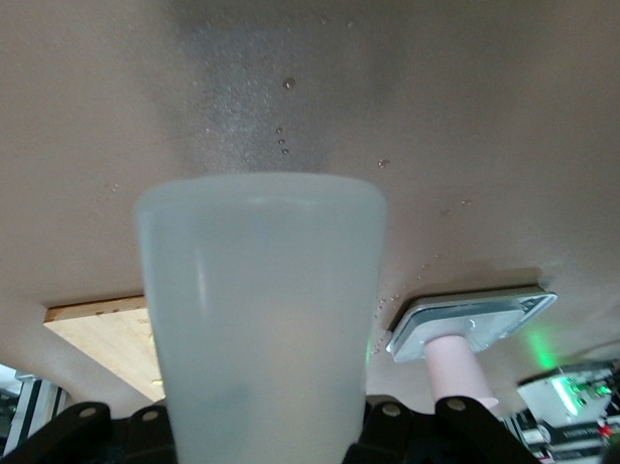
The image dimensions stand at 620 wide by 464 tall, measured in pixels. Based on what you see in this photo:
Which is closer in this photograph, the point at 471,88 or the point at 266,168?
the point at 471,88

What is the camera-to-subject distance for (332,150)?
274mm

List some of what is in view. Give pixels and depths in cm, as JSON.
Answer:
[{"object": "translucent bottle", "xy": [261, 320], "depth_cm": 8.5}, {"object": "cup", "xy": [458, 369], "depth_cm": 47.5}]

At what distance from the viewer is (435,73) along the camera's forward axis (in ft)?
0.772

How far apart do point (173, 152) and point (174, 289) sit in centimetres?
18.8

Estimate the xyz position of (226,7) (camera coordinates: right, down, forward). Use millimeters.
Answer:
(-41, -110, 189)

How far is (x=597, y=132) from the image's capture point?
29.7 centimetres

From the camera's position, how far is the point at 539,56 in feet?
0.774

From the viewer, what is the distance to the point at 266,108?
239 millimetres

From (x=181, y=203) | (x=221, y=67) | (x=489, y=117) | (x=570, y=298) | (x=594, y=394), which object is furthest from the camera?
(x=594, y=394)

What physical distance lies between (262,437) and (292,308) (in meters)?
0.031

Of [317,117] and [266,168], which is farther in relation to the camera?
[266,168]

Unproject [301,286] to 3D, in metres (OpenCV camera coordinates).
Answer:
(-0.002, 0.012, 0.086)

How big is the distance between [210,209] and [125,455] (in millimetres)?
65

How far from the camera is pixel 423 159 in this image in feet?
0.967

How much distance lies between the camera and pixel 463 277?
46.6cm

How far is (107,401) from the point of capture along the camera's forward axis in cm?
61.9

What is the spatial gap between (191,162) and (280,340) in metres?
0.207
